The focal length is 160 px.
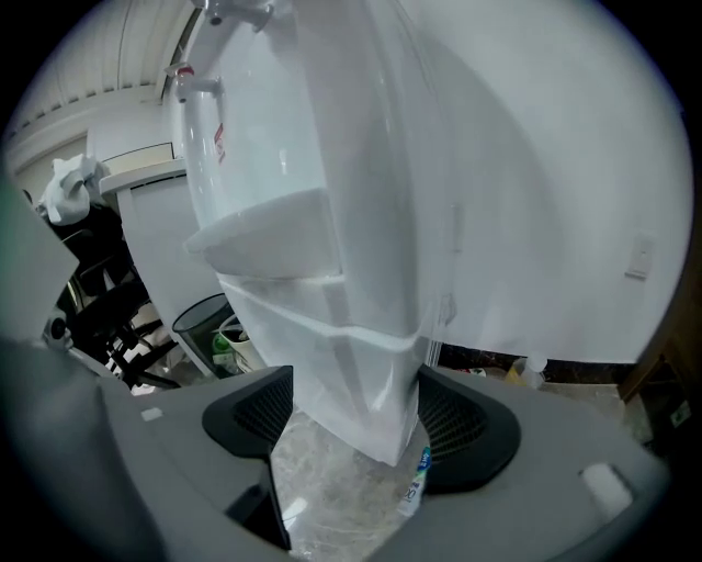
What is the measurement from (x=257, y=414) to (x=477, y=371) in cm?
46.4

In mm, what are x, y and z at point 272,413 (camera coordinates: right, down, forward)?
(-36, 59, 60)

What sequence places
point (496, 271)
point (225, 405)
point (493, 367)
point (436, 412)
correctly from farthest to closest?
point (493, 367) → point (496, 271) → point (436, 412) → point (225, 405)

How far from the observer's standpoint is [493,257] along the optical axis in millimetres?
227

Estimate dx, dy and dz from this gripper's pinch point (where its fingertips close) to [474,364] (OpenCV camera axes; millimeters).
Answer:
(319, 156, 238)

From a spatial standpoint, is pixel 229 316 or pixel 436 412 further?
pixel 229 316

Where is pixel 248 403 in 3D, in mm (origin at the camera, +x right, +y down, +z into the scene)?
(-38, 43, 46)

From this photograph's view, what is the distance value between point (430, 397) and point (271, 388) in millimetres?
75

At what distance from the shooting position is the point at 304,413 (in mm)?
350

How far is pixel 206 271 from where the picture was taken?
1.692 ft

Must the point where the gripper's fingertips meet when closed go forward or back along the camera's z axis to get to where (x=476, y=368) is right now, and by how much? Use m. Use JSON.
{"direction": "forward", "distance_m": 0.229}

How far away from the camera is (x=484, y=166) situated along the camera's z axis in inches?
6.66

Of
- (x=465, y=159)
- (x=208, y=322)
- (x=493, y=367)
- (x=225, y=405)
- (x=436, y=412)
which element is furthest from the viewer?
(x=208, y=322)

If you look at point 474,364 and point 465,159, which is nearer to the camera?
point 465,159

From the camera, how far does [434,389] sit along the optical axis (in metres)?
0.06

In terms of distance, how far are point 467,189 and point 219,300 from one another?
81.0cm

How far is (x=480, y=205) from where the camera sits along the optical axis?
0.20 meters

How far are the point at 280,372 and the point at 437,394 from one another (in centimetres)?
7.5

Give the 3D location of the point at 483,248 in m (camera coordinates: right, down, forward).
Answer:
(0.214, -0.057, 0.228)

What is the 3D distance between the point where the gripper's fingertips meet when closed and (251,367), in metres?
0.40

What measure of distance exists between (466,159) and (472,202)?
0.06m

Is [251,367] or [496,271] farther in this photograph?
[251,367]

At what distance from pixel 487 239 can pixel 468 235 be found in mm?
33

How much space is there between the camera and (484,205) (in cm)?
19.8

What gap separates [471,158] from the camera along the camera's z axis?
6.76 inches

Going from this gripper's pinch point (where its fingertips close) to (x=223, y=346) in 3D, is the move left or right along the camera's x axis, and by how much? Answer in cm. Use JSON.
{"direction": "left", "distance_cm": 41.1}

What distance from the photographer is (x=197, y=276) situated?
48.7cm
